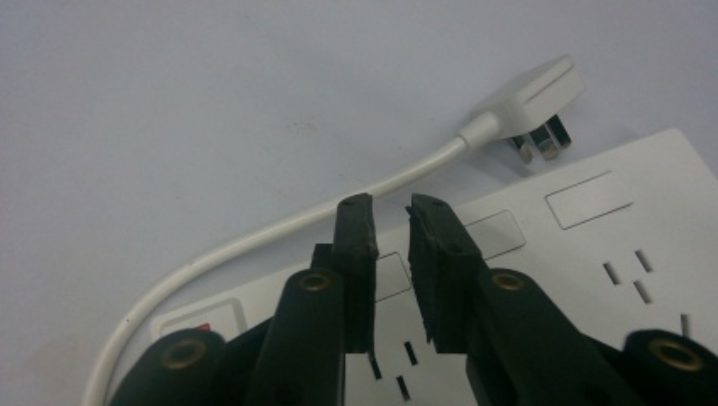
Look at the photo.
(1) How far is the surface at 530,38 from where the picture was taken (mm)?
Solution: I'd estimate 186 millimeters.
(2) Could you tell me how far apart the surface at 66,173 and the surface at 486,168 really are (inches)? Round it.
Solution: Straight line: 8 inches.
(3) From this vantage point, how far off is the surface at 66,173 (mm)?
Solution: Looks like 175 millimeters.
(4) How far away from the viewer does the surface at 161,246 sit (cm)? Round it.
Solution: Maybe 16 centimeters.
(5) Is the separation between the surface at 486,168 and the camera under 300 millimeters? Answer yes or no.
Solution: yes
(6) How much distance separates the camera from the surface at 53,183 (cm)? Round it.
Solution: 17 centimeters, roughly.
